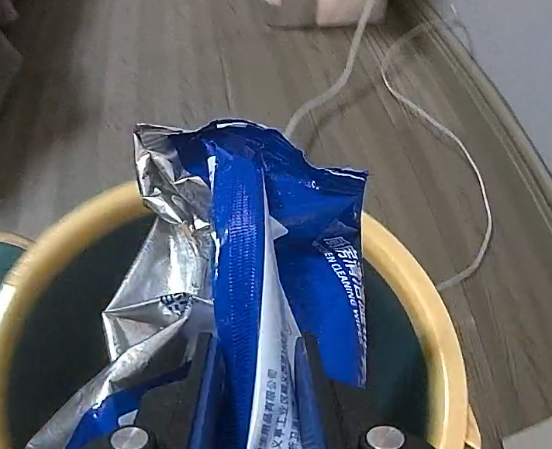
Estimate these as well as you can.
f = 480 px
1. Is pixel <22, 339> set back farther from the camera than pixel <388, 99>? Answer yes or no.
no
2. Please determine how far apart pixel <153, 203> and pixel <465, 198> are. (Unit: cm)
54.1cm
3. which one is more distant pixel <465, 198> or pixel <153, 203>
pixel <465, 198>
